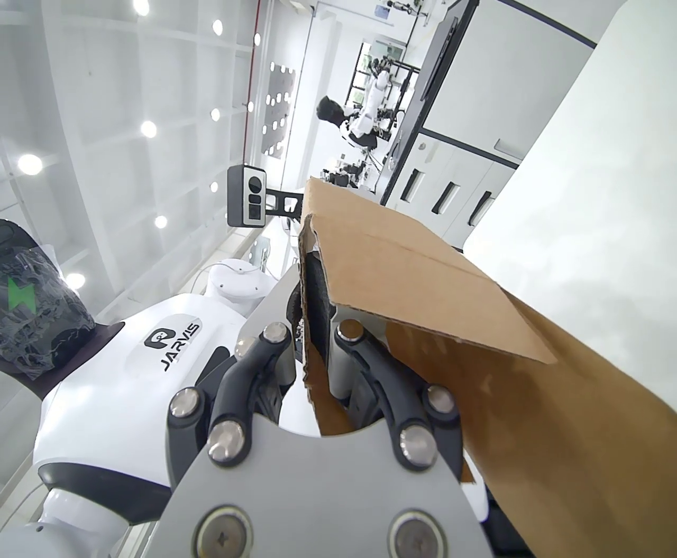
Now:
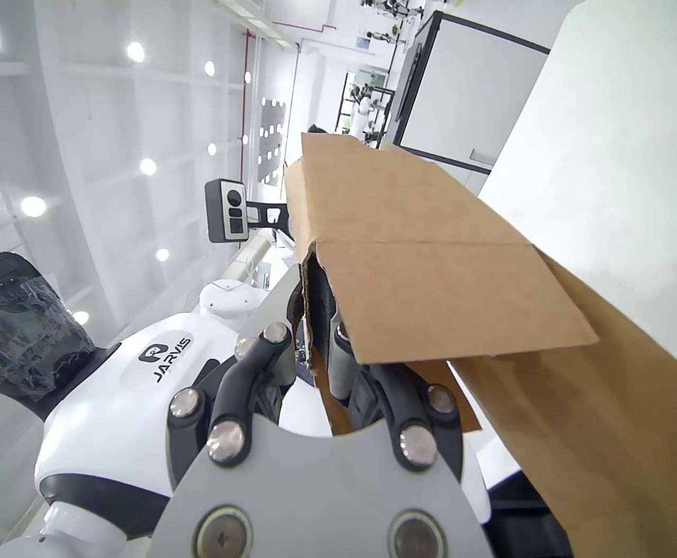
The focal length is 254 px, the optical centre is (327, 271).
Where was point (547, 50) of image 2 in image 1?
[592, 44]
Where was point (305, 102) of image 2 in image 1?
[316, 71]
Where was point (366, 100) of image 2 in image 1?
[384, 74]
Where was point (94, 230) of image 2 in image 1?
[92, 193]
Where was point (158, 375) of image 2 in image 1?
[166, 363]
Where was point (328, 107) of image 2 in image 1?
[340, 78]
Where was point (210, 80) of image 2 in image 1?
[217, 39]
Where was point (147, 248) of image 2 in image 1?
[145, 214]
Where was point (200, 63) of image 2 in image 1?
[208, 21]
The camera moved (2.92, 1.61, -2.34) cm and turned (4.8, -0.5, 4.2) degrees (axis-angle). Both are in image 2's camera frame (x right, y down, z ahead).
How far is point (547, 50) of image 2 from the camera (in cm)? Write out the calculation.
Same point in image 1: (592, 44)
Lens distortion: too large to triangulate
Estimated depth ≈ 60.3 cm
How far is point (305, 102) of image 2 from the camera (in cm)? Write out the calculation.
Same point in image 1: (316, 71)
Lens distortion: too large to triangulate
Estimated depth ≈ 664.4 cm
